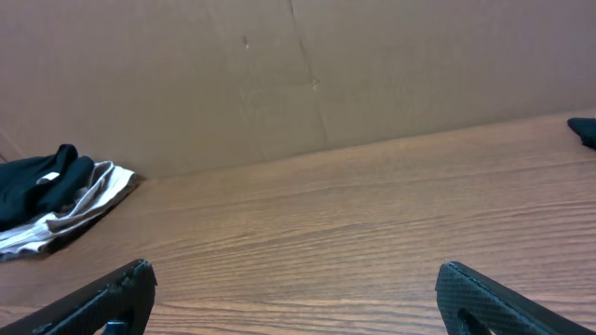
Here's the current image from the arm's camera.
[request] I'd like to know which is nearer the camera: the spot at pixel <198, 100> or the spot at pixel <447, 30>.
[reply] the spot at pixel <447, 30>
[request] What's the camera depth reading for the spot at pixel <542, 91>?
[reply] 52.5 centimetres
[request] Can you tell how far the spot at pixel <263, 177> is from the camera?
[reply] 61.1 centimetres
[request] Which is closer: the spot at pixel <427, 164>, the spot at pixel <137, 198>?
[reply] the spot at pixel <427, 164>
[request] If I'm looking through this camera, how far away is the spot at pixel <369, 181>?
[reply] 48.9 centimetres
